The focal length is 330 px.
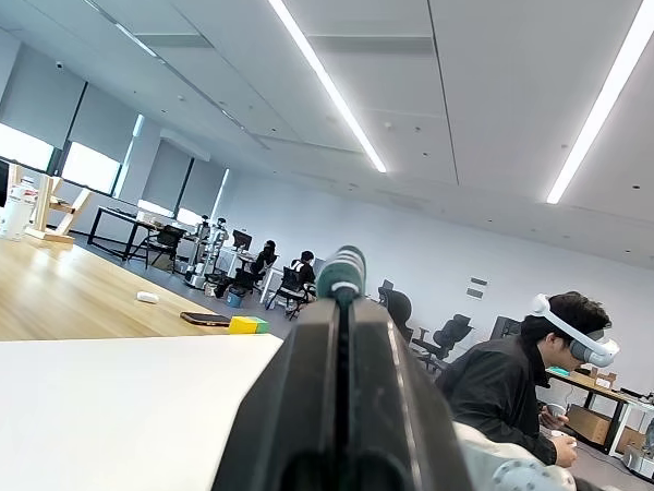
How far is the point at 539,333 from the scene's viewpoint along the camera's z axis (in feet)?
3.388

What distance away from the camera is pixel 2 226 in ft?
3.483

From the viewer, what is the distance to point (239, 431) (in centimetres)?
5.8

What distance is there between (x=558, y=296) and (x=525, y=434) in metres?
0.461

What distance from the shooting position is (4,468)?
24.5cm

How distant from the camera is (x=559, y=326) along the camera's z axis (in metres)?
0.995

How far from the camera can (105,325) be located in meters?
0.604

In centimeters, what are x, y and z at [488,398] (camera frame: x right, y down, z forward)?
(46.1, 43.6, 89.8)

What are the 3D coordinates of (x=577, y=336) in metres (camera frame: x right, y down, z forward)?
(0.765, 0.278, 0.974)

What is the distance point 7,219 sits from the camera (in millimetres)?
1084

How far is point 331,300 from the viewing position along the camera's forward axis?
0.091 meters

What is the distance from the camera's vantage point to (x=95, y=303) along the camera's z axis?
69.5cm

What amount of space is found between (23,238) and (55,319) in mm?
737

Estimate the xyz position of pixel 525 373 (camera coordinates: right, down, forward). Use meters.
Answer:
(0.596, 0.384, 0.950)

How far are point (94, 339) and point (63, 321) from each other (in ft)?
0.334
